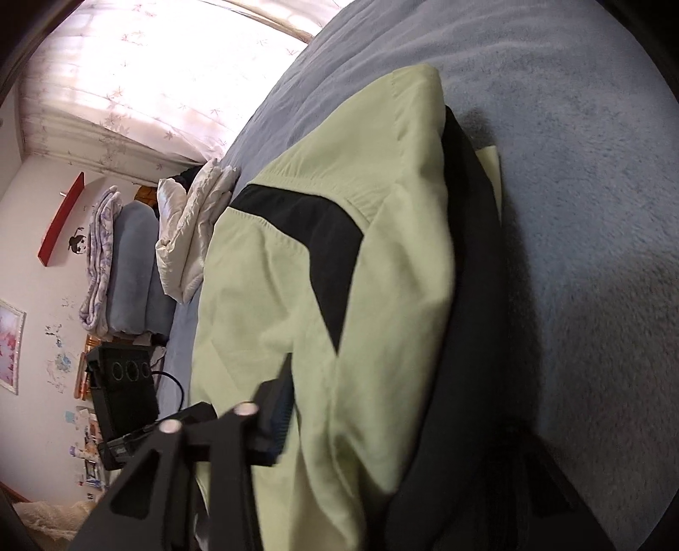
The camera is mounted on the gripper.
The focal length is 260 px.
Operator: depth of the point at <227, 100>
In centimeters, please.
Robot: about 94.9 cm
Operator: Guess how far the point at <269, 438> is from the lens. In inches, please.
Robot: about 2.5 in
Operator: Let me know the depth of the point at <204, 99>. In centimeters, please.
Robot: about 91.2 cm
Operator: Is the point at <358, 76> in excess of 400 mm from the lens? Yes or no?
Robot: no
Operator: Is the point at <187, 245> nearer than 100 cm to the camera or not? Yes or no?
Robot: yes
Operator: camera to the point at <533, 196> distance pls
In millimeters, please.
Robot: about 63 mm
